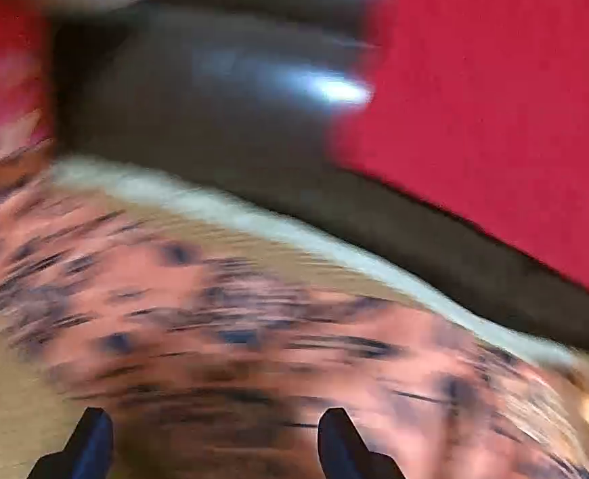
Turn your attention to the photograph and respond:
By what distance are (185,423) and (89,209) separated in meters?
0.185

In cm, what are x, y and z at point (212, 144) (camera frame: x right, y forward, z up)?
(-6.0, 31.0, 7.4)

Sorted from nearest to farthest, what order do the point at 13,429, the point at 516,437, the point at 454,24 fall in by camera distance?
the point at 13,429 → the point at 516,437 → the point at 454,24

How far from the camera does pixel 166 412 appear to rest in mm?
159

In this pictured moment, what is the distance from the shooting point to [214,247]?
268mm

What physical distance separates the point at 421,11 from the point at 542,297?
24.6 cm

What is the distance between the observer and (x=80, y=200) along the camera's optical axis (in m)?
0.280

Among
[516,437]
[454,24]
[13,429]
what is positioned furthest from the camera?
[454,24]

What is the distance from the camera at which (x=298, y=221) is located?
0.319 meters

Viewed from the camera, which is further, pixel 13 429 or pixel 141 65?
pixel 141 65

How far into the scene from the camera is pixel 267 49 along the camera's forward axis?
0.977 feet

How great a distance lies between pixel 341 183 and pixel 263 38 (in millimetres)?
129

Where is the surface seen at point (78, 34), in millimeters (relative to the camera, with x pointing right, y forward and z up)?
(-169, 288, 184)

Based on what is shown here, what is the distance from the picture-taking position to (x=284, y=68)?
0.971 feet

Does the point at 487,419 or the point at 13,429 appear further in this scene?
the point at 487,419

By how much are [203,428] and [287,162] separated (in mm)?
206

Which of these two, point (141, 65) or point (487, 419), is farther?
point (141, 65)

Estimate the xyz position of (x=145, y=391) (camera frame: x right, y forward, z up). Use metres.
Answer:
(-0.066, 0.166, -0.067)

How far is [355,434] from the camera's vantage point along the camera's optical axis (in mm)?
96

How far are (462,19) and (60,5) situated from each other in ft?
0.987

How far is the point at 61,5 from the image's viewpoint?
9.33 inches

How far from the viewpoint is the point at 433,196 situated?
11.56 inches

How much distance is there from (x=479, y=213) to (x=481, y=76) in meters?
0.105
